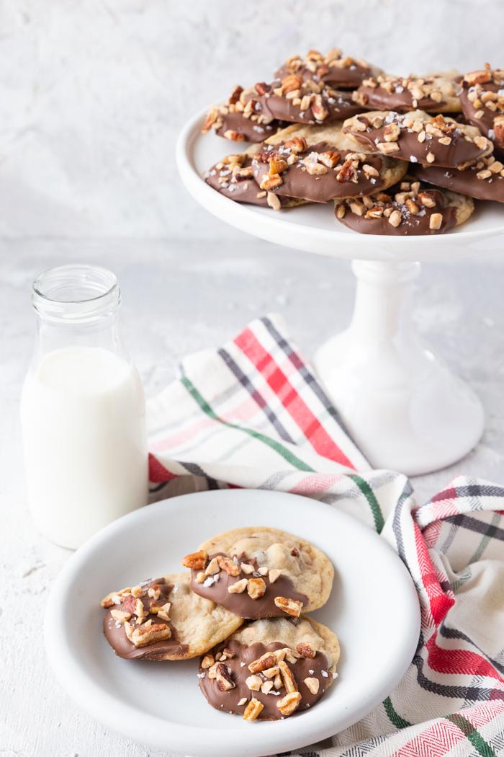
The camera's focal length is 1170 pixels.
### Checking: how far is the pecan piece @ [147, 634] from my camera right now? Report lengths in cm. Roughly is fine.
Approx. 49 cm.

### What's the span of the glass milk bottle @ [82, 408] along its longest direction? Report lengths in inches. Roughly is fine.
Approx. 5 in.

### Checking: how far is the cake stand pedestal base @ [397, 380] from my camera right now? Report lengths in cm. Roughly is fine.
Approx. 69 cm.

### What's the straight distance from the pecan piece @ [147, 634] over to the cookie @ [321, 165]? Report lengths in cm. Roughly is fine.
Approx. 24 cm.

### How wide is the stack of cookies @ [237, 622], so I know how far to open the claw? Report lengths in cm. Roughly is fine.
Approx. 10 cm.

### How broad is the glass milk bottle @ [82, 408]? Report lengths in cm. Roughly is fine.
Approx. 6 cm.

